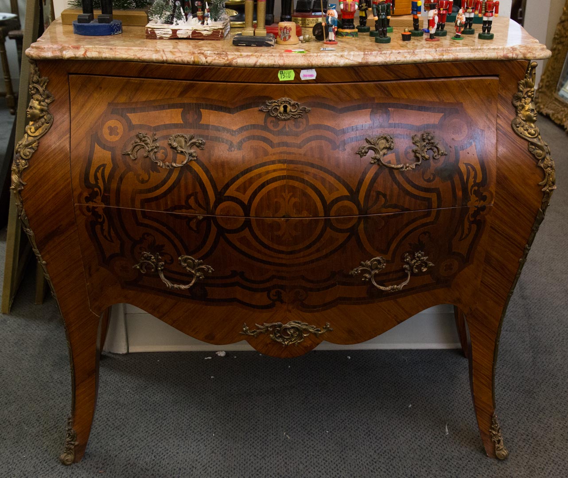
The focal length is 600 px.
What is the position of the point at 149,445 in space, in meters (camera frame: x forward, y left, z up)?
(1.60, 0.36, -0.56)

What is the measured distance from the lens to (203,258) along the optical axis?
132 centimetres

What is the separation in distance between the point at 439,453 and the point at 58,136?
1228 mm

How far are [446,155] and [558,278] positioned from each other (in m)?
1.35

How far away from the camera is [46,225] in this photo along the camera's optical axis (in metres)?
1.30

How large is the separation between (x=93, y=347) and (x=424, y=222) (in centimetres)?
86

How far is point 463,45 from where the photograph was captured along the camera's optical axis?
126 cm

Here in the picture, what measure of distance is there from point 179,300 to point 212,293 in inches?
3.4

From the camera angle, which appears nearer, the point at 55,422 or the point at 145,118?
the point at 145,118

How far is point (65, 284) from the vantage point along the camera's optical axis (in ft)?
4.53

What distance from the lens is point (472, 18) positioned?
1.39 m

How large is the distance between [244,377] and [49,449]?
579mm

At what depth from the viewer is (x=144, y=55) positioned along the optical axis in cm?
121

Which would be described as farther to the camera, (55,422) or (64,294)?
(55,422)

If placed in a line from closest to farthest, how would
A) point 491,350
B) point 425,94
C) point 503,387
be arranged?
1. point 425,94
2. point 491,350
3. point 503,387

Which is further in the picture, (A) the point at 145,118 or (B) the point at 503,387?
(B) the point at 503,387

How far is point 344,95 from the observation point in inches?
48.8

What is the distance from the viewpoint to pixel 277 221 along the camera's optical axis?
1268 mm

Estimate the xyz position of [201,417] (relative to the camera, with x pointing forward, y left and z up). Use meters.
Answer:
(1.69, 0.23, -0.51)

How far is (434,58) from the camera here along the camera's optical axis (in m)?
1.22

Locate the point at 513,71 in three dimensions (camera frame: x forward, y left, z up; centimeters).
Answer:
(125, -48, 35)

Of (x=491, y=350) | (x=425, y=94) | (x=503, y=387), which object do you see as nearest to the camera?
(x=425, y=94)

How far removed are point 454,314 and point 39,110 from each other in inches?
53.2
